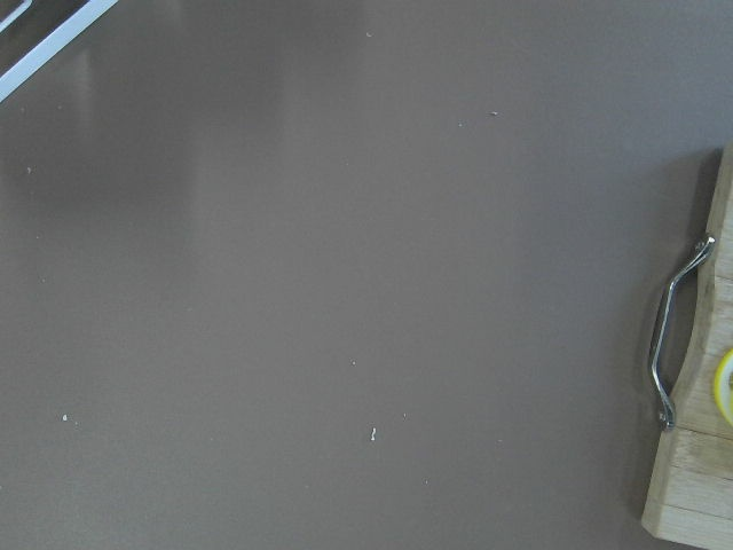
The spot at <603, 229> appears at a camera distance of 317mm.
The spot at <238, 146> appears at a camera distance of 321mm.
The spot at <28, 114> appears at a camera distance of 323mm.
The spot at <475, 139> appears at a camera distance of 319mm.
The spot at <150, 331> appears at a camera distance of 319mm.
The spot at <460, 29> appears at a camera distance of 321mm.
